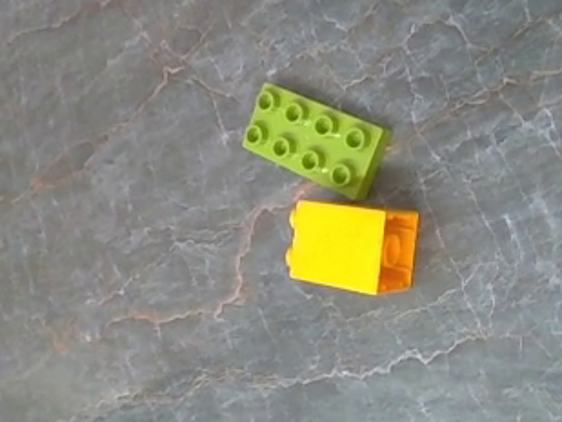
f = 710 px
Operator: Which one is more in the foreground, the point at <100, 297> or the point at <295, 171>?
Robot: The point at <295, 171> sits closer.
Operator: I need to know which is nearer the camera, the point at <162, 42> or the loose green brick at pixel <317, 135>.
Robot: Pretty sure it's the loose green brick at pixel <317, 135>.
Operator: which is deeper the spot at pixel <60, 42> or the point at <557, 48>
Robot: That's the spot at pixel <60, 42>.
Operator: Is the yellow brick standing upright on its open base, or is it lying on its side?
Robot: The yellow brick is lying on its side.
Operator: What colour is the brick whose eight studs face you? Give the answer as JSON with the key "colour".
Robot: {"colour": "green"}
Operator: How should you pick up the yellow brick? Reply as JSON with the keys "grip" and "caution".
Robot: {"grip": "close the jaws on two opposite flat sides", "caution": "avoid bumping the other brick close beside it"}
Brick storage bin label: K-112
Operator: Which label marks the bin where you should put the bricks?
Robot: Bin K-112
Operator: Who's farther from the camera here, the small orange brick at pixel <351, 250> or the point at <317, 24>?
Robot: It's the point at <317, 24>.
